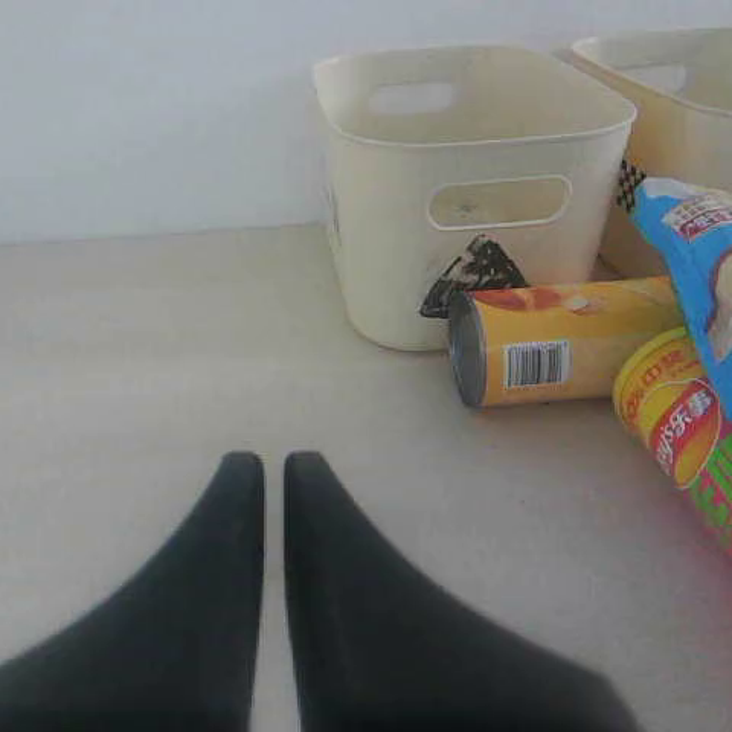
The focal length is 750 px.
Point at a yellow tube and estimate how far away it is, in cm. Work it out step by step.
Pixel: (565, 342)
Opposite edges: (448, 351), (655, 335)
Size in the image = sqrt((655 - 448)^2 + (351 - 335)^2) = 208 px
Real size ≈ 11.4 cm
Distance from the camera = focal length * real size / size in the image = 750 * 11.4 / 208 = 41.1 cm
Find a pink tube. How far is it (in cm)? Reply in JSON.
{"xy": [700, 443], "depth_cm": 32.5}
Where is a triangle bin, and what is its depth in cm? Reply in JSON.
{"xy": [464, 185], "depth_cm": 42.3}
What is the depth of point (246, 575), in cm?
8.0
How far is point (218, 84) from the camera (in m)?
0.623
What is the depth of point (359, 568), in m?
0.080
